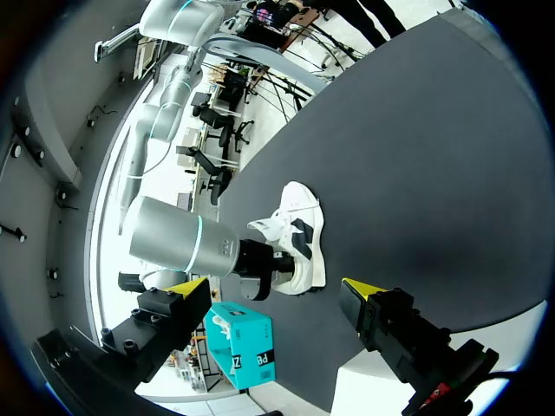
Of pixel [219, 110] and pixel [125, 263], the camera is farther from pixel [219, 110].
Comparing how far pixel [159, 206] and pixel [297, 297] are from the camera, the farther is pixel [297, 297].
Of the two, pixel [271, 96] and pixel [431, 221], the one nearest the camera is pixel [431, 221].
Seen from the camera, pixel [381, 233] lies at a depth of 30.7 cm.
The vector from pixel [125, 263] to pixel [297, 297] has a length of 330.0 cm.
